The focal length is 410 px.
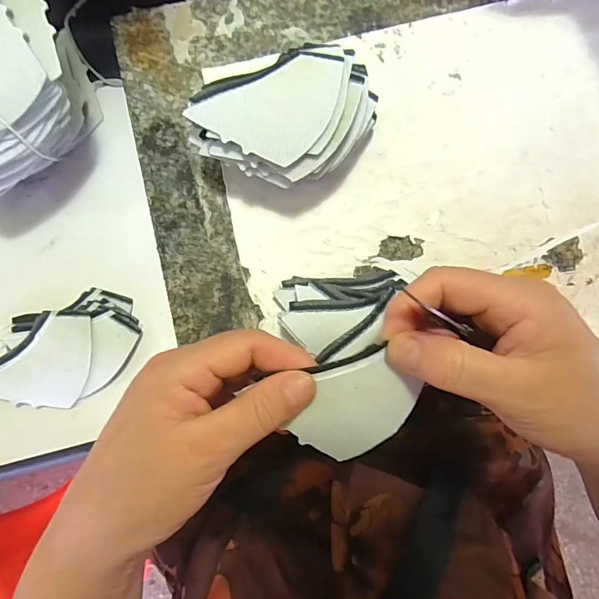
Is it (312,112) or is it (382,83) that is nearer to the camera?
(312,112)

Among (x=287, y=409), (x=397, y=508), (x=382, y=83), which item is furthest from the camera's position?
(x=397, y=508)

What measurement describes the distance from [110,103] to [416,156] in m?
0.236

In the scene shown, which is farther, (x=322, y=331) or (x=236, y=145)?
(x=322, y=331)

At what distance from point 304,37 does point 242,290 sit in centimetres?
18.4

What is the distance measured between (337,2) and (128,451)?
31.5 centimetres

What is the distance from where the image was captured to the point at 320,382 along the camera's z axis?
20.2 centimetres

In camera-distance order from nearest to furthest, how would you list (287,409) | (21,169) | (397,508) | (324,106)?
(287,409), (324,106), (21,169), (397,508)

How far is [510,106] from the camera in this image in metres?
0.288

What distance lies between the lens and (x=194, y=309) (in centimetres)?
28.2

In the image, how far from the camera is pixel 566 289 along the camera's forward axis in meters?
0.291

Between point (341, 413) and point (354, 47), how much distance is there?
250mm

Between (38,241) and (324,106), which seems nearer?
(324,106)

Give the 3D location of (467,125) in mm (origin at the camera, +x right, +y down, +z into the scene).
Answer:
(119, -123, 287)

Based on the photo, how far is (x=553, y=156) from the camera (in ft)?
0.955

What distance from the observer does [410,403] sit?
0.210 metres

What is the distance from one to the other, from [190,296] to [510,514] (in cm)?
36.1

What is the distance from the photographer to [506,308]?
17.9 cm

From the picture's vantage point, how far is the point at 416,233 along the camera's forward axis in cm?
28.7

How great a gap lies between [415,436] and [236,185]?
309mm

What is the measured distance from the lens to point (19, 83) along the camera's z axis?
234mm

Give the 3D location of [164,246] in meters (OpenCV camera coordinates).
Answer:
(-0.094, -0.037, 0.282)

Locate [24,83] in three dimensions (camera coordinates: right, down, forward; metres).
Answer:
(-0.159, -0.125, 0.234)
